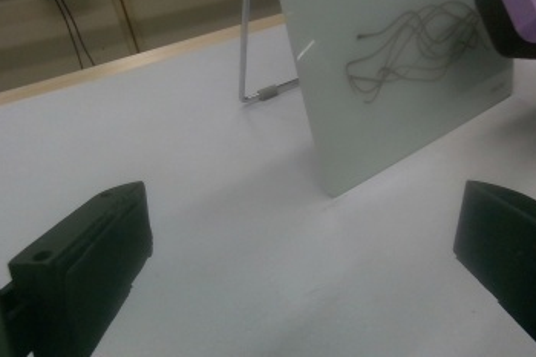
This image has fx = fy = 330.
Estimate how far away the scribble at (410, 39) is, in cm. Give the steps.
Physical size ≈ 4.8 cm
Endpoints: (402, 14), (423, 80)
Size in the image = √((423 - 402)² + (80 - 14)²) = 69 px
Depth = focal length · physical size / size in the image = 330 · 4.8 / 69 = 23.0 cm
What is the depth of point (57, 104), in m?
0.35
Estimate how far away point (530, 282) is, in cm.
7.1
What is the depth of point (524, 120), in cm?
26.4
